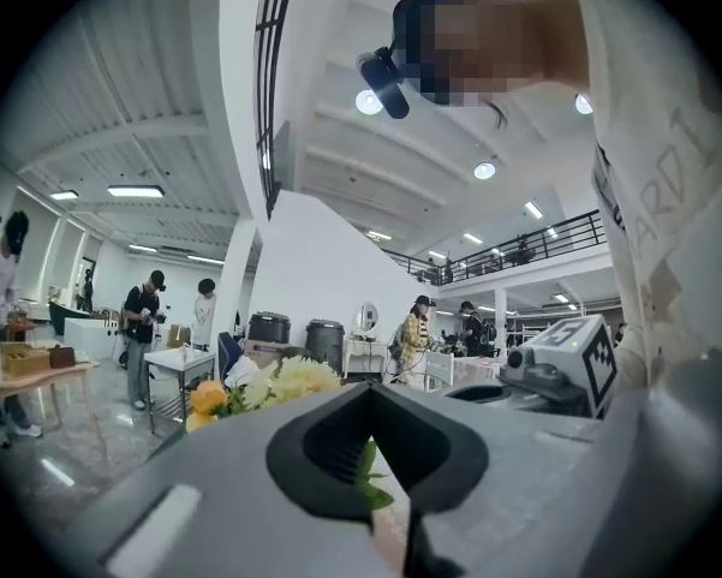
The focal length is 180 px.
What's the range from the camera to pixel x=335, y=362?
262 cm
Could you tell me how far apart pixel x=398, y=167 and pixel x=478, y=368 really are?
607 cm
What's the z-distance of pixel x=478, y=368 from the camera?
138 cm
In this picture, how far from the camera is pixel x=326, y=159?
495 cm
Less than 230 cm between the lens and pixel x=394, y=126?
no
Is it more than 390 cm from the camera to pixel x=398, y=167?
yes
